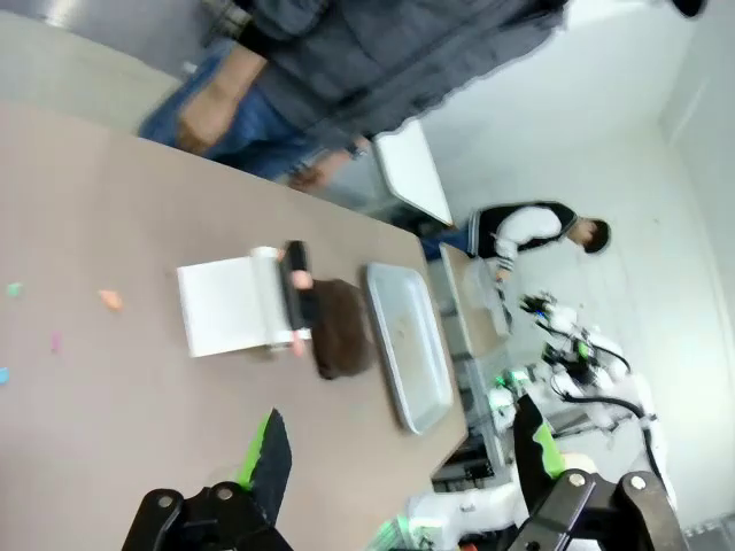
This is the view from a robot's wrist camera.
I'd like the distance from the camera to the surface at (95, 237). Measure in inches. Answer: around 14 inches
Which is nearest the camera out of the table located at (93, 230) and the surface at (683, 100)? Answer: the table located at (93, 230)
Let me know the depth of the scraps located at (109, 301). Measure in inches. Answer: around 14 inches
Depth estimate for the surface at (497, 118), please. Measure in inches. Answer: around 113 inches
